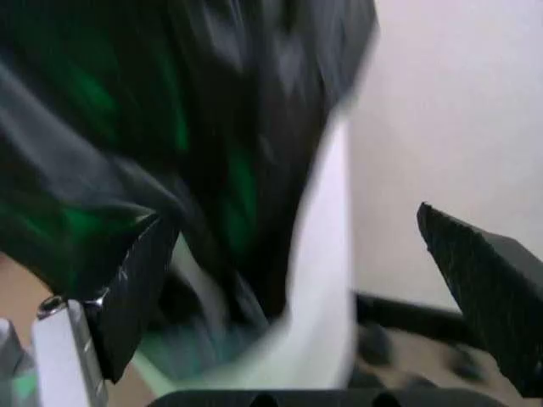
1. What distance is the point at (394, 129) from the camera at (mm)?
The camera is 397 millimetres from the point at (394, 129).
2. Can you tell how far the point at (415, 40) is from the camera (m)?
Approximately 0.356 metres.
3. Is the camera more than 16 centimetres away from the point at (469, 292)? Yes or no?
no
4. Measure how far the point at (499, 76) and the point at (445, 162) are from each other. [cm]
roughly 9.7 centimetres
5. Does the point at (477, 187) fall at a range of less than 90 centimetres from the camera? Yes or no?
yes
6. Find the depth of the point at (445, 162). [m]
The point at (445, 162) sits about 0.387 metres away.
